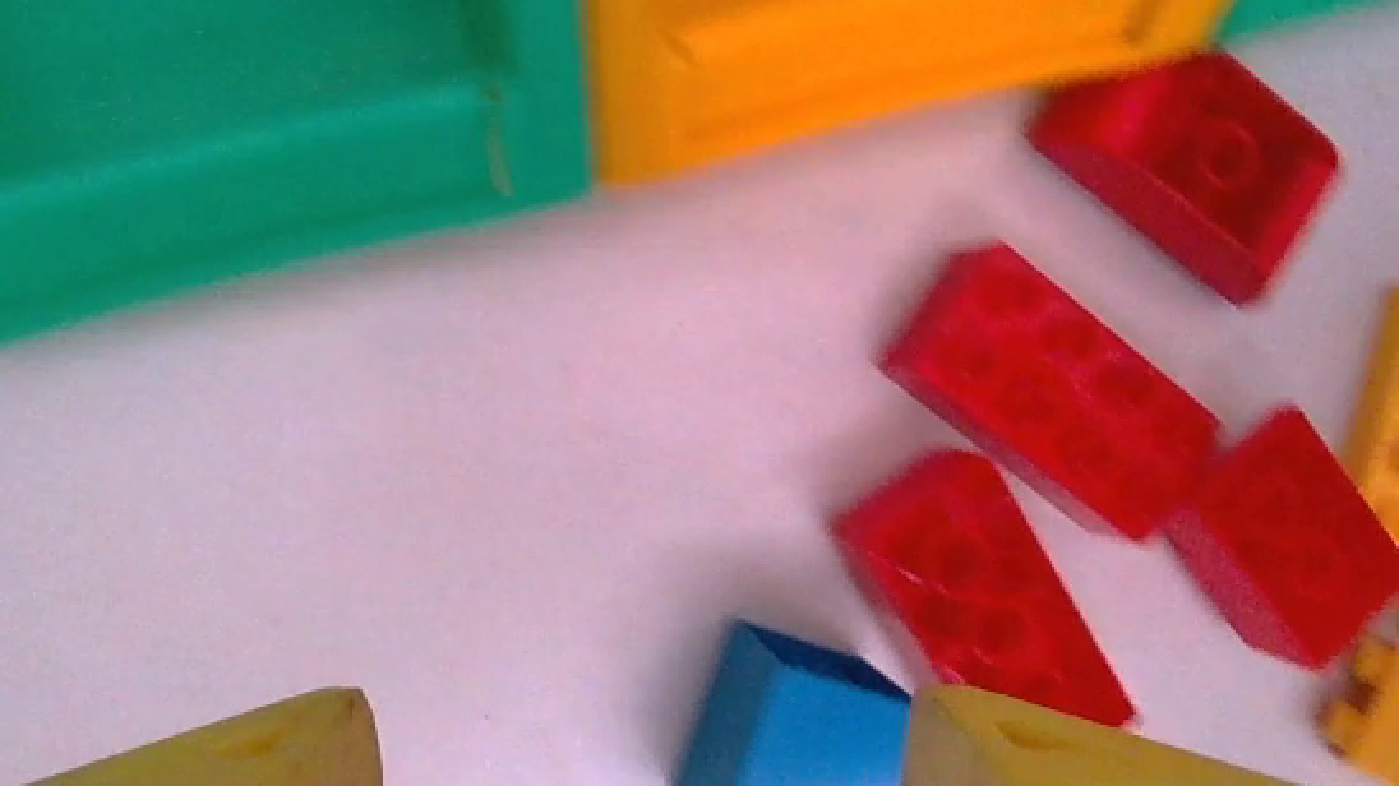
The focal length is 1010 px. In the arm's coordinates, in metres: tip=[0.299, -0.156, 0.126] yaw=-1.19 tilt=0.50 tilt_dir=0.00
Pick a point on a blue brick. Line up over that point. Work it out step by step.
Blue brick: at (795, 759)
Where the gripper would land: (530, 549)
Error right in the picture ≈ 0.044 m
Error up in the picture ≈ -0.035 m
Picture right, in the arm's axes = (cos(yaw), sin(yaw)) = (cos(-1.19), sin(-1.19)) = (0.372, -0.928)
Picture up, in the arm's axes = (-sin(yaw), cos(yaw)) = (0.928, 0.372)
Move = error right × picture right + error up × picture up = 0.044 × (0.372, -0.928) + (-0.035) × (0.928, 0.372) = (-0.016, -0.054) m
New position = tip + move = (0.299, -0.156) + (-0.016, -0.054) = (0.283, -0.210) m
Length of the move = √((-0.016)² + (-0.054)²) = 0.056 m
Lined up before moving (within 0.02 m)? 0.056 ≥ 0.02, so no
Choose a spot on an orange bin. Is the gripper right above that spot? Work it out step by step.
Orange bin: at (879, 11)
Where the gripper would land: (530, 549)
Error right in the picture ≈ 0.054 m
Error up in the picture ≈ 0.094 m
Picture right, in the arm's axes = (cos(yaw), sin(yaw)) = (cos(-1.19), sin(-1.19)) = (0.372, -0.928)
Picture up, in the arm's axes = (-sin(yaw), cos(yaw)) = (0.928, 0.372)
Move = error right × picture right + error up × picture up = 0.054 × (0.372, -0.928) + 0.094 × (0.928, 0.372) = (0.107, -0.015) m
New position = tip + move = (0.299, -0.156) + (0.107, -0.015) = (0.406, -0.171) m
Length of the move = √(0.107² + (-0.015)²) = 0.108 m
Lined up (within 0.02 m)? 0.108 ≥ 0.02, so no
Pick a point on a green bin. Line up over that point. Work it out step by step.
Green bin: at (192, 202)
Where the gripper would land: (530, 549)
Error right in the picture ≈ -0.054 m
Error up in the picture ≈ 0.061 m
Picture right, in the arm's axes = (cos(yaw), sin(yaw)) = (cos(-1.19), sin(-1.19)) = (0.372, -0.928)
Picture up, in the arm's axes = (-sin(yaw), cos(yaw)) = (0.928, 0.372)
Move = error right × picture right + error up × picture up = -0.054 × (0.372, -0.928) + 0.061 × (0.928, 0.372) = (0.037, 0.073) m
New position = tip + move = (0.299, -0.156) + (0.037, 0.073) = (0.336, -0.083) m
Length of the move = √(0.037² + 0.073²) = 0.082 m
Lined up before moving (within 0.02 m)? 0.082 ≥ 0.02, so no
